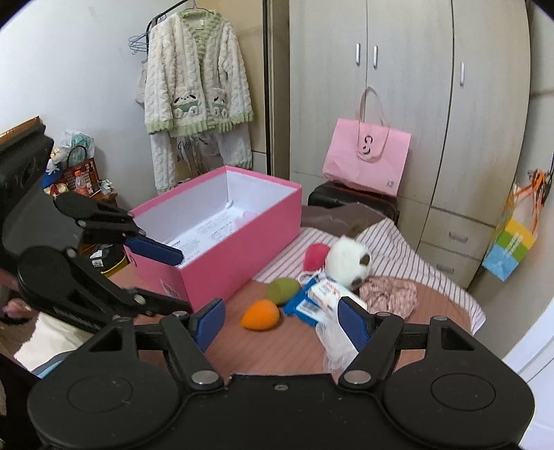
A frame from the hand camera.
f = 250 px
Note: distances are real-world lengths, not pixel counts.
Question: The spot at pixel (257, 154) and the spot at pixel (264, 215): distance? Answer in a sentence.
Answer: Between the spot at pixel (257, 154) and the spot at pixel (264, 215), the distance is 115.9 cm.

Question: The spot at pixel (460, 291) and the spot at pixel (403, 228): distance? Answer in a sentence.
Answer: Between the spot at pixel (460, 291) and the spot at pixel (403, 228), the distance is 76.1 cm.

Question: The spot at pixel (96, 85) and the spot at pixel (274, 264): distance? Answer in a sentence.
Answer: Between the spot at pixel (96, 85) and the spot at pixel (274, 264), the distance is 155.4 cm.

Question: Tell me if the spot at pixel (274, 264) is nearer to the camera than 20 cm. (Y/N)
Answer: N.

Question: What is the depth value of the spot at pixel (257, 154)? Tell me briefly.
Answer: The spot at pixel (257, 154) sits 144.1 cm from the camera.

